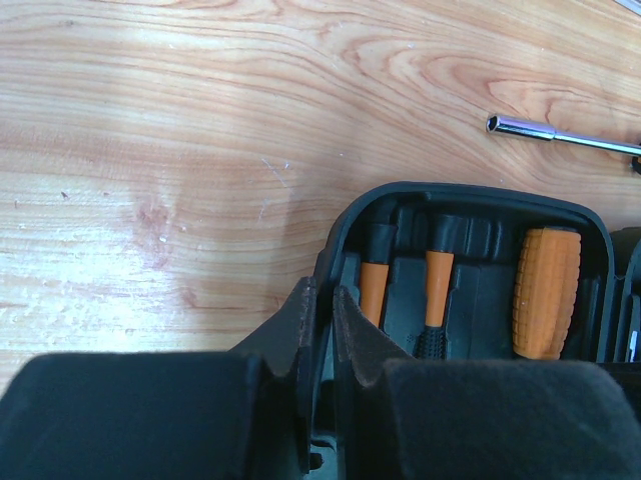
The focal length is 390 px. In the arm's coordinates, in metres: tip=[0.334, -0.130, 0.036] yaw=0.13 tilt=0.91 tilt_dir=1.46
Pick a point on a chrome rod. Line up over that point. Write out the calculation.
Chrome rod: at (562, 133)
Where the gripper would land: (308, 284)
Offset right in the picture ≈ 0.133 m
Offset up in the picture ≈ 0.079 m
Picture right, in the arm's axes = (cos(yaw), sin(yaw)) = (cos(0.13), sin(0.13)) = (0.992, 0.130)
Picture up, in the arm's axes = (-sin(yaw), cos(yaw)) = (-0.130, 0.992)
Move = offset right × picture right + offset up × picture up = 0.133 × (0.992, 0.130) + 0.079 × (-0.130, 0.992) = (0.122, 0.096) m
Target = tip + move = (0.334, -0.130) + (0.122, 0.096) = (0.456, -0.034) m
Length of the move = √(0.122² + 0.096²) = 0.155 m
Lined up to begin with (within 0.02 m)? 0.155 ≥ 0.02, so no
